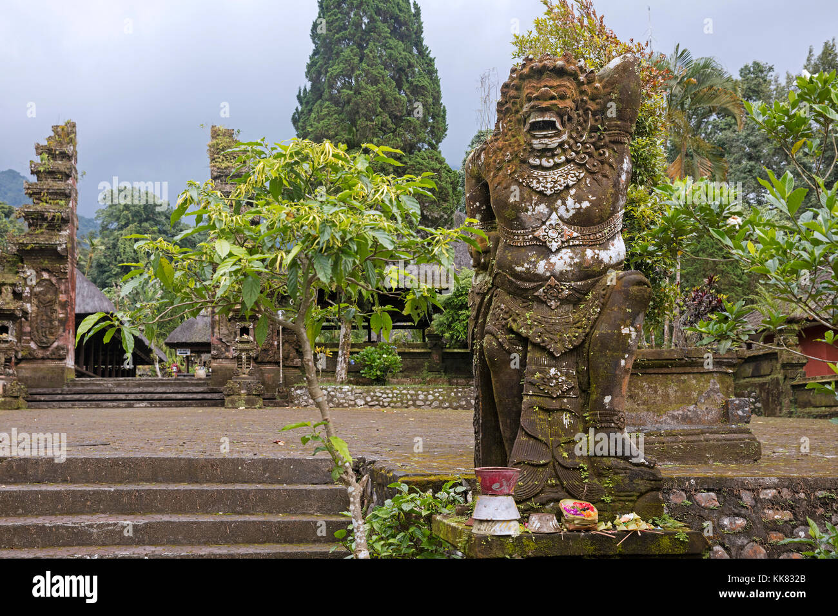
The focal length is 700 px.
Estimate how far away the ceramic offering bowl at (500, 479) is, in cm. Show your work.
Endpoints: (475, 474), (519, 474)
True span ~ 19.2 cm
Apparent span = 519 - 475 = 44 px
Distance = focal length * true span / apparent span = 700 * 19.2 / 44 = 305.5 cm
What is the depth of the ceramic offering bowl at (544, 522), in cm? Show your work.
Endpoints: (527, 525), (560, 525)
True span ~ 14.4 cm
Apparent span = 560 - 527 = 33 px
Distance = focal length * true span / apparent span = 700 * 14.4 / 33 = 305.5 cm
